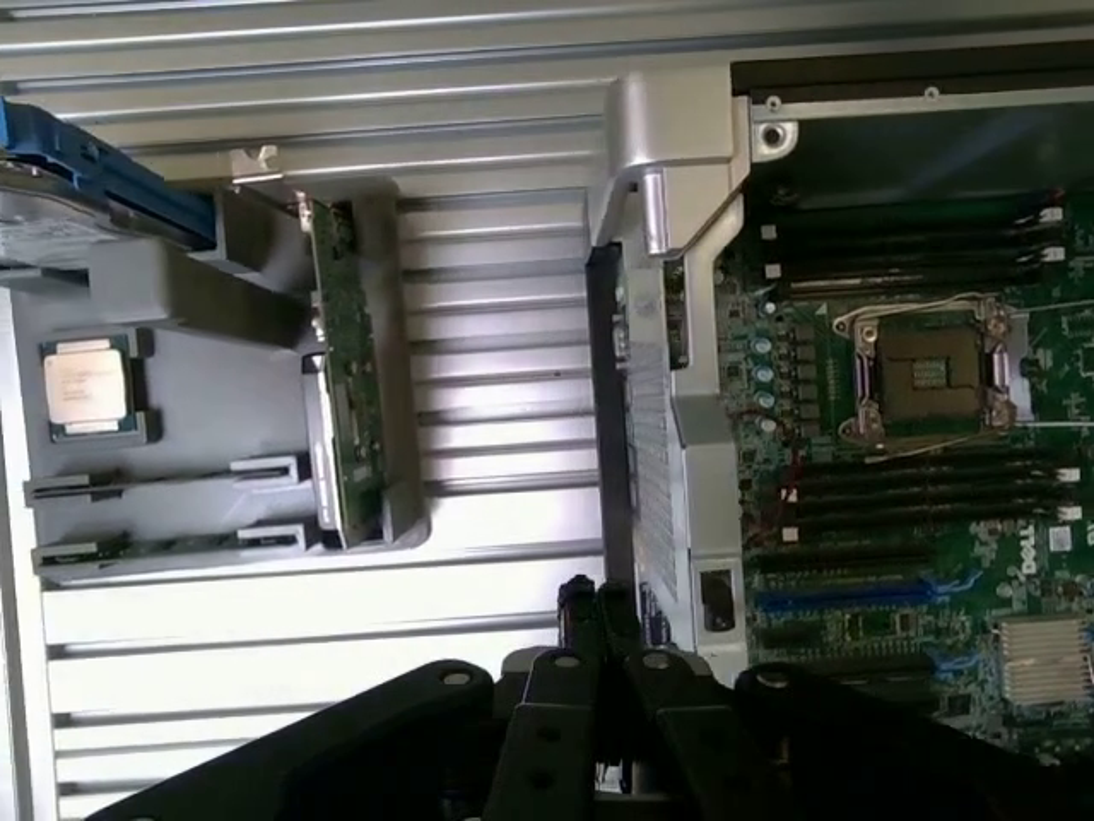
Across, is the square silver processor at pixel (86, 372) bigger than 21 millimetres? yes
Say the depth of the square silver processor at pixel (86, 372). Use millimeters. 353 millimetres
